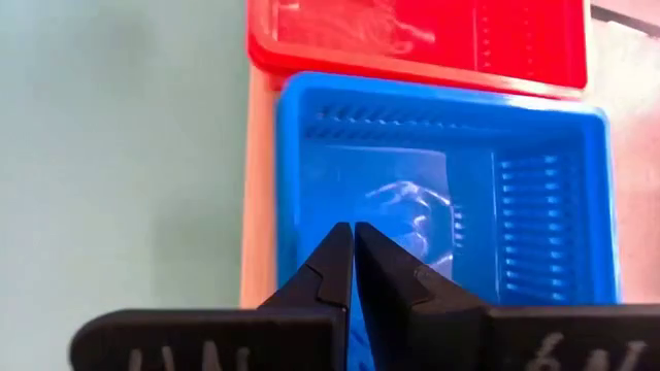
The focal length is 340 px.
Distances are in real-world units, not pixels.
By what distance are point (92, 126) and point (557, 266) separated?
249 millimetres

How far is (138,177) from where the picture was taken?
182mm

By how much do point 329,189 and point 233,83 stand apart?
9.2cm

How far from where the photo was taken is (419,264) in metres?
0.075

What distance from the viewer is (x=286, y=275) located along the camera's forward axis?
0.327 ft

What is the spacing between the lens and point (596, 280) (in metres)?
0.155

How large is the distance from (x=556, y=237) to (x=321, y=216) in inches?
4.69

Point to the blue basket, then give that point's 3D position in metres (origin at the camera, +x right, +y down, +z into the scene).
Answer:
[443,176], at (0.062, -0.003, 0.182)

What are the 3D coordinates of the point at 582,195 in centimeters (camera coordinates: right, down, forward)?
(12.1, 0.6, 15.9)

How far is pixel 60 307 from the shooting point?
0.168 metres

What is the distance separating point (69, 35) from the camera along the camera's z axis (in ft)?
0.569

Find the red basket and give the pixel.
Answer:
(414, 30)

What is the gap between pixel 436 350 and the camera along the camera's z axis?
4.8 centimetres

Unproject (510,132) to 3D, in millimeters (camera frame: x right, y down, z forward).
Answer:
(87, -23, 160)

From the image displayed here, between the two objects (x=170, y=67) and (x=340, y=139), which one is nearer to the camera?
(x=340, y=139)

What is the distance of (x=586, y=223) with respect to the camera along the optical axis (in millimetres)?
158

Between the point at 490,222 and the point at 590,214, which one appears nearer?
the point at 590,214

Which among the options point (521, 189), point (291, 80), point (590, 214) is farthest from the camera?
point (521, 189)

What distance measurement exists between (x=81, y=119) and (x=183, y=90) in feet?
0.172
